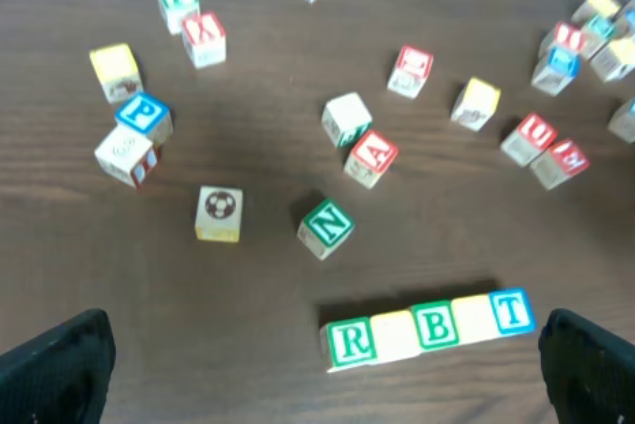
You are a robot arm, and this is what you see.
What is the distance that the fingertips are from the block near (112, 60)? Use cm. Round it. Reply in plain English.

About 33 cm straight-line.

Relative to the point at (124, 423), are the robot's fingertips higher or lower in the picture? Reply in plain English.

In the picture, the robot's fingertips appear higher than the point at (124, 423).

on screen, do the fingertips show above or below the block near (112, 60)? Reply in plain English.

In the picture, the fingertips are below the block near (112, 60).

